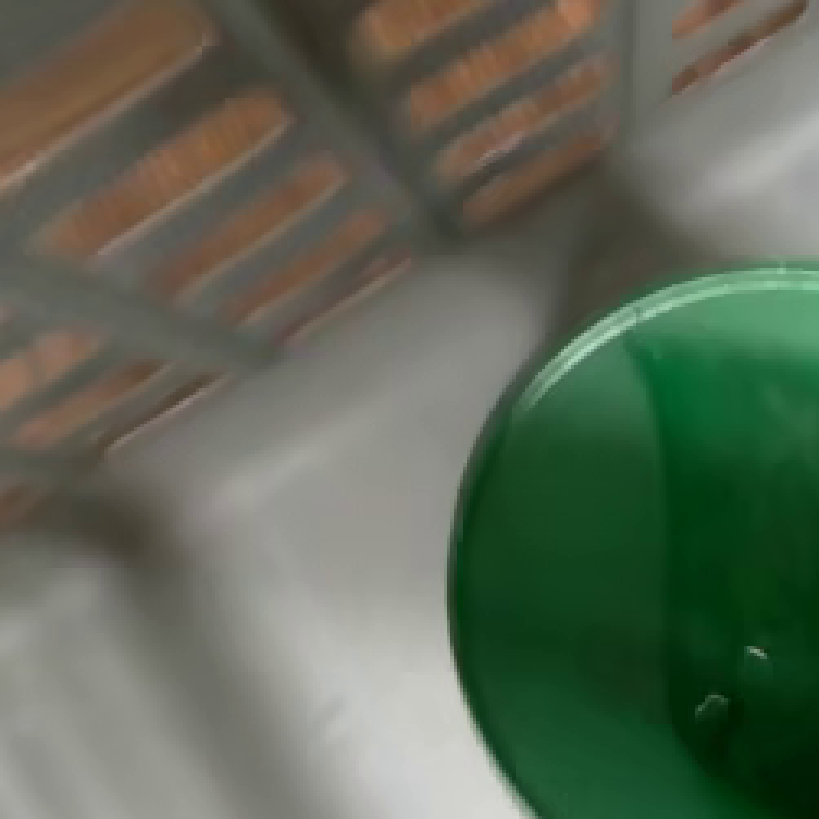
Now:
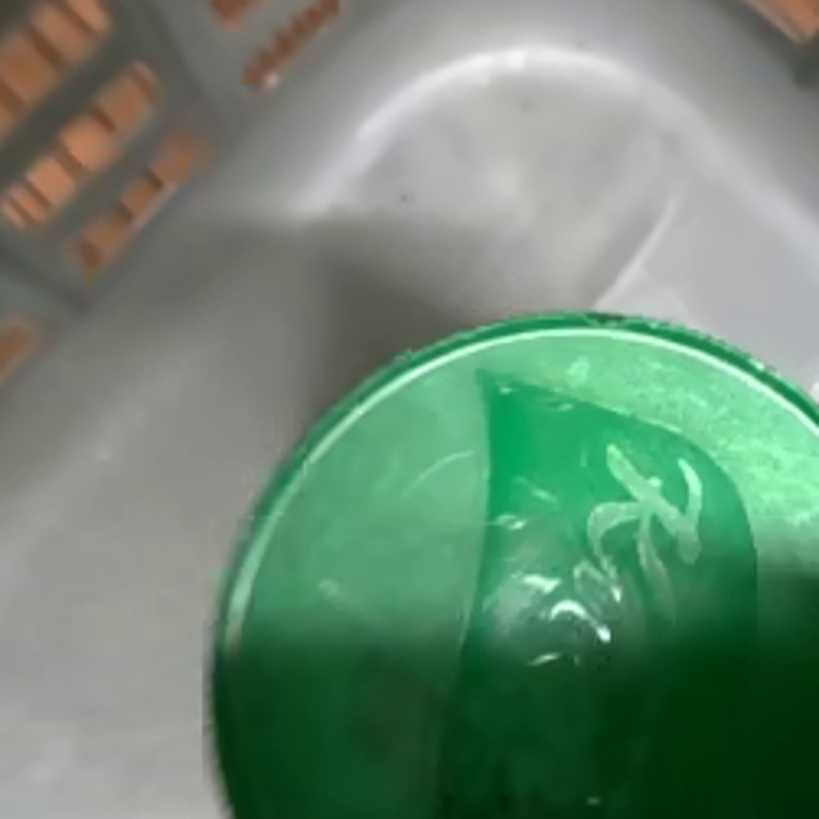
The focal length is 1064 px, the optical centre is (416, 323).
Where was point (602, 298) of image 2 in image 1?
out of view
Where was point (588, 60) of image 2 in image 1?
out of view
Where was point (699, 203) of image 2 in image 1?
out of view
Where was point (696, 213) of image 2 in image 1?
out of view
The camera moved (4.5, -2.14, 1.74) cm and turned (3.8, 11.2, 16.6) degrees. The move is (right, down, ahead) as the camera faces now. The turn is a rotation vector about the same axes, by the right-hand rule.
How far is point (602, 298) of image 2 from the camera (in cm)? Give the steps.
Match in image 1: out of view, so can't triangulate
Estimated depth ≈ 18.1 cm
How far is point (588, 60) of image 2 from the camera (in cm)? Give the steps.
Match in image 1: out of view, so can't triangulate
Estimated depth ≈ 18.1 cm
